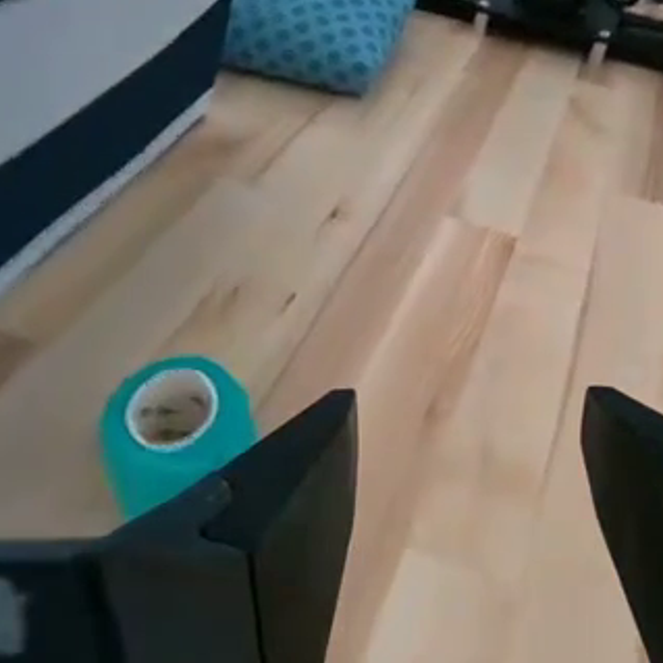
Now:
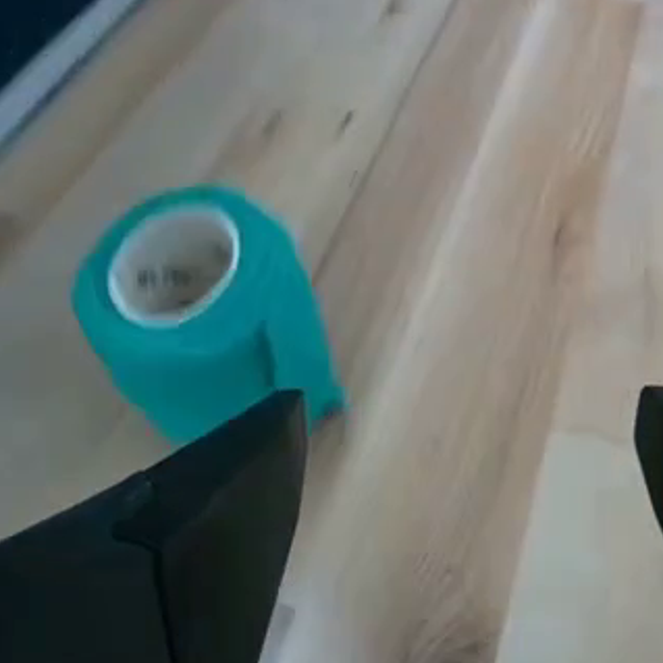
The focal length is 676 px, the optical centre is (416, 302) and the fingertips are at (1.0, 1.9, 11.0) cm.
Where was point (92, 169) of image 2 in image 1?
[90, 306]
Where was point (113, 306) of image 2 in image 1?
[127, 430]
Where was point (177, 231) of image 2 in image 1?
[174, 385]
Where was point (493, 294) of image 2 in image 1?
[378, 448]
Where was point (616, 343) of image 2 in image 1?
[458, 492]
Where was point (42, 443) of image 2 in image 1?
[45, 523]
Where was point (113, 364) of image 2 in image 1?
[122, 471]
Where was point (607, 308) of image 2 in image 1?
[455, 467]
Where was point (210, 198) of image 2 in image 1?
[200, 368]
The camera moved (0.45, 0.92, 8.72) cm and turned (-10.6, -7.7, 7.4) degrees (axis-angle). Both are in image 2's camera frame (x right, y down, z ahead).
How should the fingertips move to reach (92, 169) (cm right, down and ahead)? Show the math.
In image 1: (90, 306)
Lens distortion: small
With the camera's turn undone = (90, 306) rotated by (10.6, 7.7, -7.4) degrees = (188, 218)
Shift in x = 188 - 92 = 96 px
Pixels from centre = 188 - 416 = -228 px
Depth = (focal length * move right - pixels from centre * move ahead) / shift = (676 * 0.45 - (-228) * 8.72) / 96 = (304.2 - (-1988.16)) / 96 = 2292.36 / 96 = 23.9 cm
Right of the camera = (x - centre x) * depth / focal length = (92 - 416) * 23.9 / 676 = -11.5 cm
Down from the camera = (y - centre y) * depth / focal length = (169 - 302) * 23.9 / 676 = -4.7 cm
From the fingertips = (right, down, depth) - fingertips = (-11.5, -4.7, 23.9) - (1.0, 1.9, 11.0) = (-12.5, -6.6, 12.9) cm
Is that point where the fingertips would close? no
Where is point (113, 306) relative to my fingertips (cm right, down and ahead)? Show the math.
In image 1: (127, 430)
Lens distortion: small
With the camera's turn undone = (127, 430) rotated by (10.6, 7.7, -7.4) degrees = (244, 329)
Shift in x = 244 - 113 = 131 px
Pixels from centre = 244 - 416 = -172 px
Depth = (focal length * move right - pixels from centre * move ahead) / shift = (676 * 0.45 - (-172) * 8.72) / 131 = (304.2 - (-1499.84)) / 131 = 1804.04 / 131 = 13.8 cm
Right of the camera = (x - centre x) * depth / focal length = (113 - 416) * 13.8 / 676 = -6.2 cm
Down from the camera = (y - centre y) * depth / focal length = (306 - 302) * 13.8 / 676 = 0.1 cm
From the fingertips = (right, down, depth) - fingertips = (-6.2, 0.1, 13.8) - (1.0, 1.9, 11.0) = (-7.2, -1.8, 2.8) cm
Is that point where the fingertips would close? no
